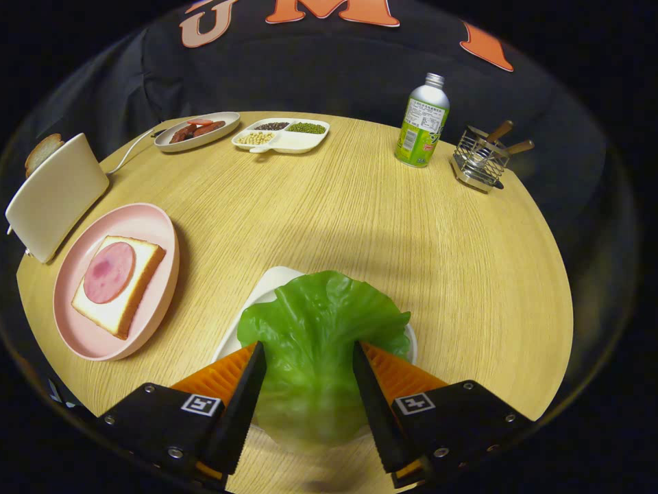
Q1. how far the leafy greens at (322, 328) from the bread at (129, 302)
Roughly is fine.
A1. Approximately 183 millimeters.

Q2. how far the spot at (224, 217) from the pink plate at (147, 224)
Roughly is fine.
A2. Approximately 104 millimeters.

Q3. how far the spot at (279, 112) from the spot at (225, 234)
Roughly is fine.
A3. Approximately 480 millimeters.

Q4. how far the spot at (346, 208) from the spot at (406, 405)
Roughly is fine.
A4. Approximately 230 millimeters.

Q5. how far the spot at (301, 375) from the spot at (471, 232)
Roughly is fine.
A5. Approximately 263 millimeters.

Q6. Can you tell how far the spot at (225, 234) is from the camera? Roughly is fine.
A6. 228 millimeters or so.

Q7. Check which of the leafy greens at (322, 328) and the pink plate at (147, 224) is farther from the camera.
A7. Looks like the pink plate.

